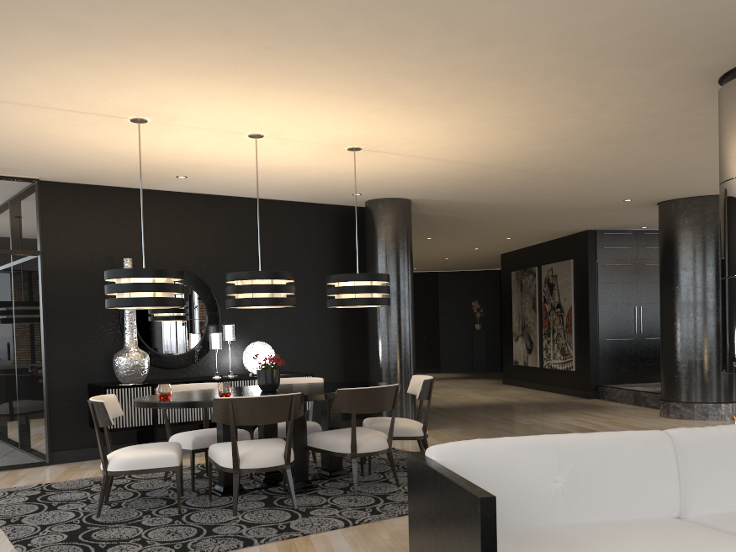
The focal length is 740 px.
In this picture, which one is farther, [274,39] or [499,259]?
[499,259]

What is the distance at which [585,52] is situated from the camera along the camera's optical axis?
14.1ft

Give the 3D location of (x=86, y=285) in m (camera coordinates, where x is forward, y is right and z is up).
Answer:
(7.36, -2.79, -0.10)

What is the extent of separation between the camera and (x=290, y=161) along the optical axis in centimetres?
677

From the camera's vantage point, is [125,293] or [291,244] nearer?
[125,293]

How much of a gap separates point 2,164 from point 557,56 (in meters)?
4.77

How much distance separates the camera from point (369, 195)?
8539 mm

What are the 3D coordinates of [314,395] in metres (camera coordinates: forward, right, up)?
(5.27, -0.39, -0.85)

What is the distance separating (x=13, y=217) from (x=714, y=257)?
780 centimetres

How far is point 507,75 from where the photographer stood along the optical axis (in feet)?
15.2

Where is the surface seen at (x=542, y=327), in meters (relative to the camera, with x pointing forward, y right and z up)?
(13.73, 3.22, -0.96)

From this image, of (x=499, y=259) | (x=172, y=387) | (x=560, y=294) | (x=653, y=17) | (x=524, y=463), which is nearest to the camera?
(x=524, y=463)

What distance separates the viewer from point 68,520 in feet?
15.6

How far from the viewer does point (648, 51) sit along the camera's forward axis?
432cm

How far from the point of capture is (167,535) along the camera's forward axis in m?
4.32

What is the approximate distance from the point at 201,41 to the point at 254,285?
1.98 metres

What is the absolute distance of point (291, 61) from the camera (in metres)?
4.31

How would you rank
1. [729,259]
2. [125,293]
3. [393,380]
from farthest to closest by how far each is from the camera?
[393,380], [125,293], [729,259]

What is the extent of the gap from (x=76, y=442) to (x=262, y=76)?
14.6 feet

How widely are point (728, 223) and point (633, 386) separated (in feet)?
24.4

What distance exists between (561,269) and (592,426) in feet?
15.2

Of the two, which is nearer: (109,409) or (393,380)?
(109,409)

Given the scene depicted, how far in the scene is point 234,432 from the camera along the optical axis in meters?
4.81
